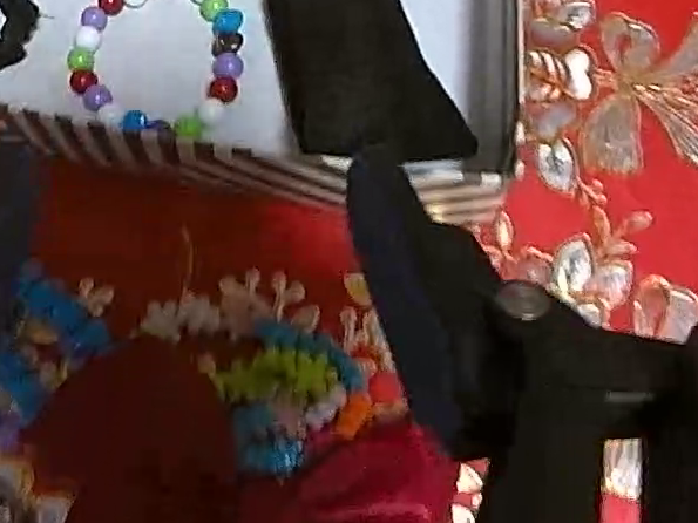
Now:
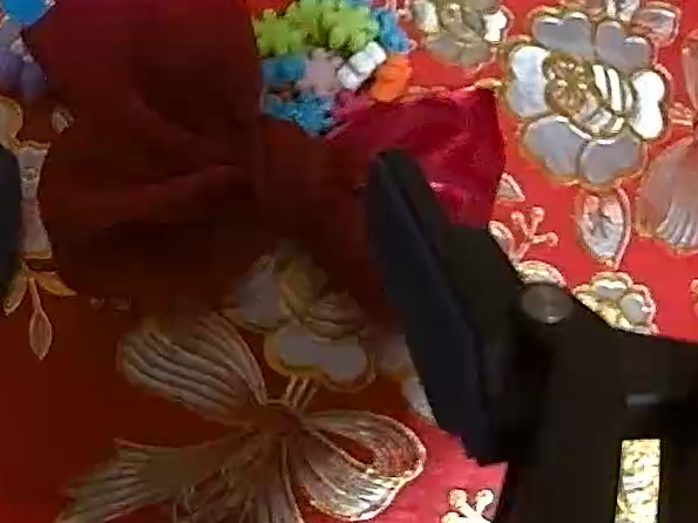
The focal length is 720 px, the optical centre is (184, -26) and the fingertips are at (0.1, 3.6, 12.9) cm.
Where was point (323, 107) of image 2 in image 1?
[293, 448]
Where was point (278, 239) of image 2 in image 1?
out of view
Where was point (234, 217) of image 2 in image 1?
out of view
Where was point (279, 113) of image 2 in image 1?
[255, 463]
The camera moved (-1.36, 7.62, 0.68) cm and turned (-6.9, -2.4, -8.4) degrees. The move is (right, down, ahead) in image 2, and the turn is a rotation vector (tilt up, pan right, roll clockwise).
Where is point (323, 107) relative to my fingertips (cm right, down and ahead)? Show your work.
Same point in image 1: (293, 448)
Lens distortion: too large to triangulate
Depth by eye ≈ 16.2 cm
Right of the camera = (x − centre x) × depth / focal length = (323 − 184) × 16.2 / 720 = 3.1 cm
Down from the camera = (y − centre y) × depth / focal length = (107 − (-26)) × 16.2 / 720 = 3.0 cm
Offset = (right, down, depth) − fingertips = (3.1, 3.0, 16.2) − (0.1, 3.6, 12.9) = (3.0, -0.6, 3.3) cm
Would closing now pinch that exact spot? no
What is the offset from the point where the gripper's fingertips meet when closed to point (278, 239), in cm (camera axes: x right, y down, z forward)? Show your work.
Same point in image 1: out of view, so can't triangulate
Depth by eye ≈ 14.5 cm
Right of the camera ≈ 2.0 cm
Down from the camera ≈ 5.6 cm
Offset = (right, down, depth) − fingertips = (2.0, 5.6, 14.5) − (0.1, 3.6, 12.9) = (1.9, 2.0, 1.6) cm
Would closing now pinch that exact spot? no
